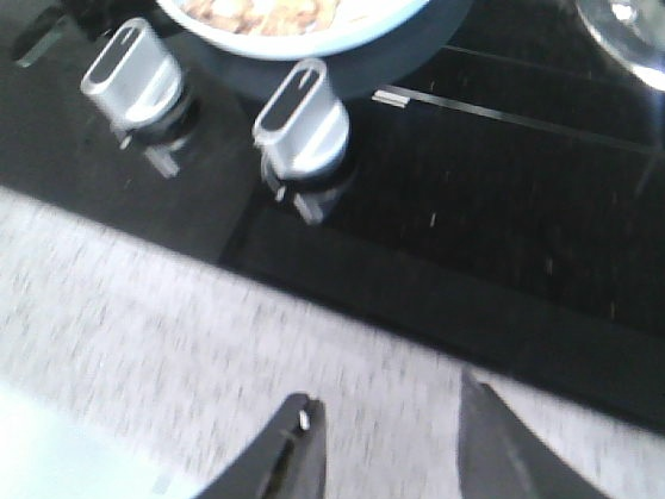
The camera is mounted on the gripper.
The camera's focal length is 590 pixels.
forward gap from fingertips along the tool axis to the plate @ (361, 20) = 22 cm
sideways and up-down end effector shift to the plate @ (361, 20) = 1 cm left, 8 cm up
